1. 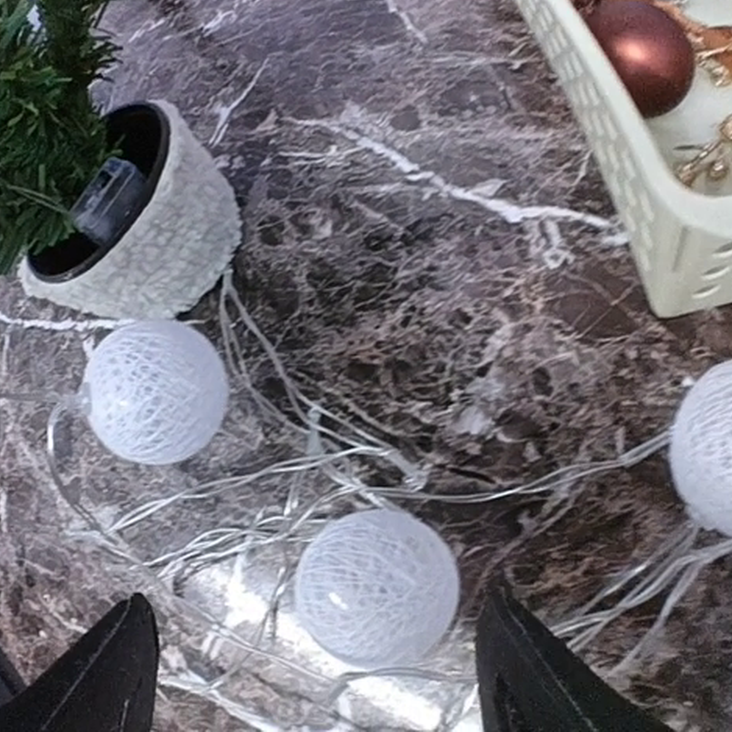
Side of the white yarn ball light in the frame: left.
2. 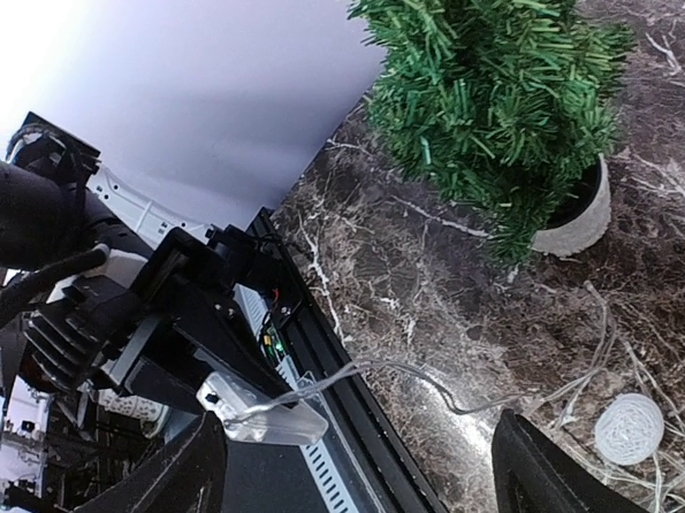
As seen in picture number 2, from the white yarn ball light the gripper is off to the left.
